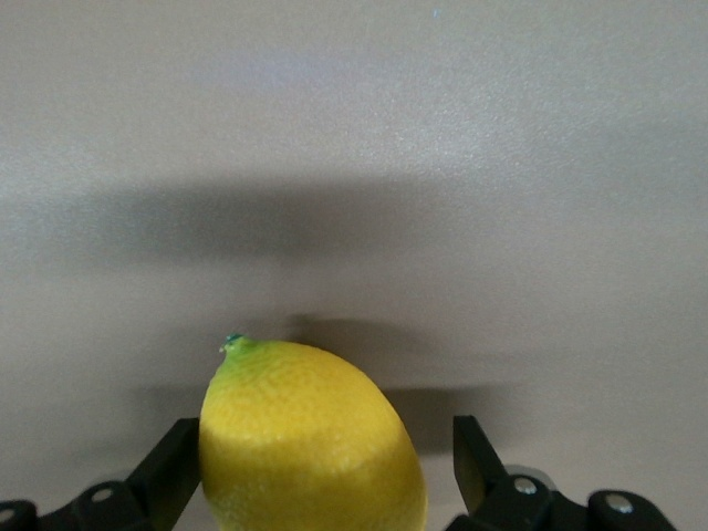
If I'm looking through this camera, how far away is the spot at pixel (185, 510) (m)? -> 0.180 meters
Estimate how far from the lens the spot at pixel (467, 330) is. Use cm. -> 16.1 centimeters
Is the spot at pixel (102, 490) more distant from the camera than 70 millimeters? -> yes
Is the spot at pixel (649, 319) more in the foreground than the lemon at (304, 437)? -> no
